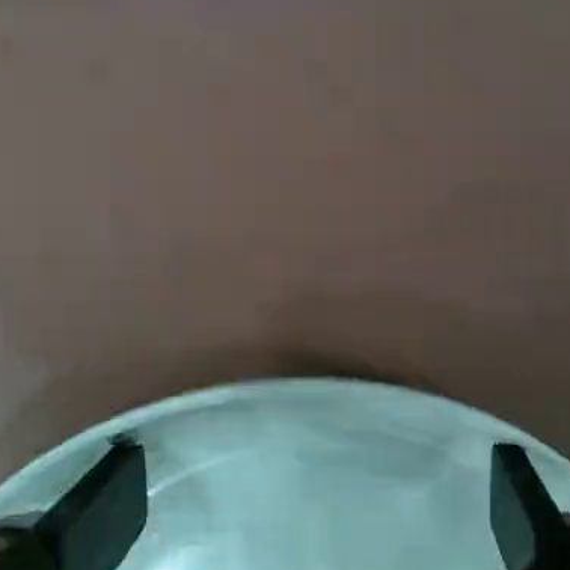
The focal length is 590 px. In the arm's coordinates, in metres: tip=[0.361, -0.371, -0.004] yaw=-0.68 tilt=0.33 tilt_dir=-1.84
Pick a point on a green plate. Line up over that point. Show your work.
Green plate: pixel (308, 495)
Spot straight below the gripper: (323, 449)
Offset right in the image ≈ -0.005 m
Offset up in the image ≈ -0.009 m
Image right, in the arm's axes = (cos(yaw), sin(yaw)) = (cos(-0.68), sin(-0.68)) = (0.778, -0.629)
Image up, in the arm's axes = (-sin(yaw), cos(yaw)) = (0.629, 0.778)
Move = offset right * image right + offset up * image up = -0.005 * (0.778, -0.629) + (-0.009) * (0.629, 0.778) = (-0.010, -0.004) m
Goal = tip + move = (0.361, -0.371) + (-0.010, -0.004) = (0.351, -0.375) m
Distance to move = sqrt((-0.010)^2 + (-0.004)^2) = 0.011 m
Lined up before moving (within 0.02 m)? 0.011 < 0.02, so yes
